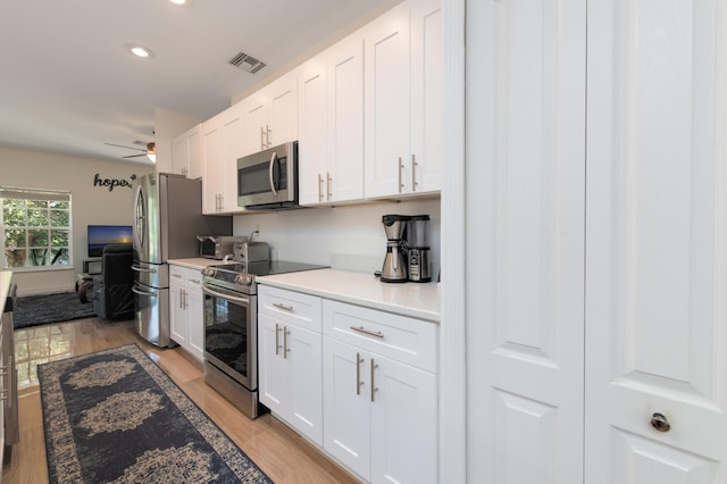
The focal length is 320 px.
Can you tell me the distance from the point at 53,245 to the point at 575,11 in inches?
327

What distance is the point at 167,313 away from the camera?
3203mm

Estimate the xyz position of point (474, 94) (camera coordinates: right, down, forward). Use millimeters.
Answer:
(332, -441, 959)

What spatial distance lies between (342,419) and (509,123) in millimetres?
1395

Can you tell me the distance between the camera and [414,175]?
1580 millimetres

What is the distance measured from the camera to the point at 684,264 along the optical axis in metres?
0.67

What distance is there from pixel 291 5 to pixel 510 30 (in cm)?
173

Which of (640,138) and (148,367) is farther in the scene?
(148,367)

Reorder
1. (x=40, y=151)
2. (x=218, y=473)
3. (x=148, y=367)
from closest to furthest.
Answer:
(x=218, y=473) → (x=148, y=367) → (x=40, y=151)

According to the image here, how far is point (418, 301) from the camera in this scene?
131 centimetres

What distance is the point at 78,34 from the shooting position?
7.77 feet

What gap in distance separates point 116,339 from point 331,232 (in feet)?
9.37

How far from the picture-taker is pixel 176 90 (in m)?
3.30

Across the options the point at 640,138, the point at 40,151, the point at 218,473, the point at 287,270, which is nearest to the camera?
the point at 640,138

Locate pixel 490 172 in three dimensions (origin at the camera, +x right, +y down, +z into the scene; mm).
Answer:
(370, -204, 936)

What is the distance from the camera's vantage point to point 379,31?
5.53 feet

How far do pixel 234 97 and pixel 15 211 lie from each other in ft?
17.5

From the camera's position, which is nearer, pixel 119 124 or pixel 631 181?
pixel 631 181

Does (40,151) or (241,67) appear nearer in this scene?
(241,67)

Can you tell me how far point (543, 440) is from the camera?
2.82 ft

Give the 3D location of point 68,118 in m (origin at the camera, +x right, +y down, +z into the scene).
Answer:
(-3.76, -1.57, 4.08)

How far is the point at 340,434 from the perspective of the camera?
4.91 ft

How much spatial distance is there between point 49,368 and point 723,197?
163 inches
